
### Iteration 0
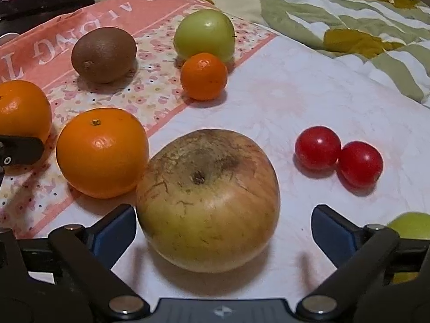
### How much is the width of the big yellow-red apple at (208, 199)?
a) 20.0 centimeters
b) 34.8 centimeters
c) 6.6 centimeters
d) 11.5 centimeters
c


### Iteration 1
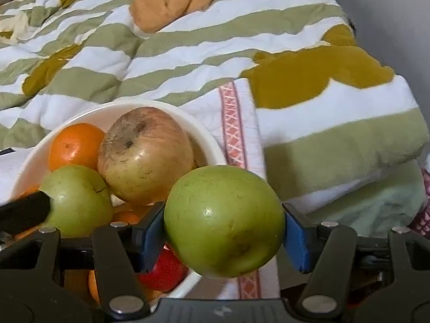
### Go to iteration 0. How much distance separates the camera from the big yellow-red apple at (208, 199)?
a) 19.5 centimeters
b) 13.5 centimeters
b

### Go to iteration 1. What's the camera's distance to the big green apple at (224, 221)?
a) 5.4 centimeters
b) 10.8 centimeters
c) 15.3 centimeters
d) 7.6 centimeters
b

